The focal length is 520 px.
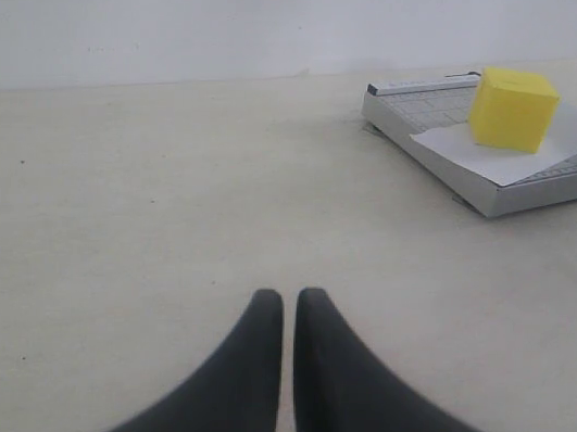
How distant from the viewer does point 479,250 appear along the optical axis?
17.52 inches

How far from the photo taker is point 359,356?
0.087 metres

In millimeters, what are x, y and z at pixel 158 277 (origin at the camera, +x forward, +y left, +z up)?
(380, 94, -44)

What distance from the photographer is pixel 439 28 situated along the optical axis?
779 mm

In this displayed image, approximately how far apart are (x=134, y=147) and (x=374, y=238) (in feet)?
0.843

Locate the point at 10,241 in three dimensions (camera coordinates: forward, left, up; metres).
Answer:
(0.396, 0.208, -0.019)

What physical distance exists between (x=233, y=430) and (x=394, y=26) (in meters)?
0.761

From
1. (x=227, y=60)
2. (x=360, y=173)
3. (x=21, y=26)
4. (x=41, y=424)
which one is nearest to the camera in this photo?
(x=41, y=424)

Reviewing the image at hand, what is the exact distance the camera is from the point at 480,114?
517mm

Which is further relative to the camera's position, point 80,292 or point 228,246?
point 228,246

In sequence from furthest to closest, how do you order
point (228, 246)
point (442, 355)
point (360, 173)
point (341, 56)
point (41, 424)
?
point (341, 56), point (360, 173), point (228, 246), point (442, 355), point (41, 424)

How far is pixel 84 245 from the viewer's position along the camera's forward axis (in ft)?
1.313

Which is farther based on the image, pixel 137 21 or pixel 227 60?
pixel 227 60

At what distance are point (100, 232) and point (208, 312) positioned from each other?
120 mm

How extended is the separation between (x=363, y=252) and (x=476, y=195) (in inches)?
5.18

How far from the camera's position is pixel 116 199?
1.481ft

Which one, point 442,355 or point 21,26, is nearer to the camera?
point 442,355

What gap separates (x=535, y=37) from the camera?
86.5cm

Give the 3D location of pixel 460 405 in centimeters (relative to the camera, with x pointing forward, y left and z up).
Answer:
(31.9, -10.3, -11.4)

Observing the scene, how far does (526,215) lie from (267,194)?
9.63 inches

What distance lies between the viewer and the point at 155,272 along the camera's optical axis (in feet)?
1.259

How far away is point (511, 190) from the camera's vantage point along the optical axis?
466 millimetres

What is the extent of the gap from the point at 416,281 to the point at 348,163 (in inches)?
6.96
